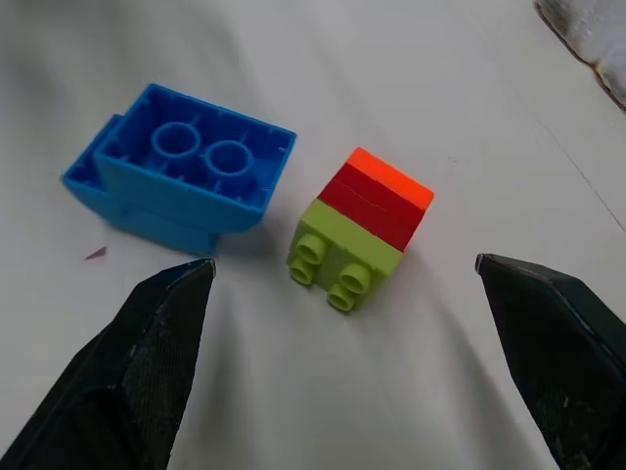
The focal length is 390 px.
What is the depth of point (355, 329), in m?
0.132
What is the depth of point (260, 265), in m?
0.136
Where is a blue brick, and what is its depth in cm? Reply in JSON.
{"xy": [181, 171], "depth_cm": 10.5}
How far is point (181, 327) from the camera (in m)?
0.079
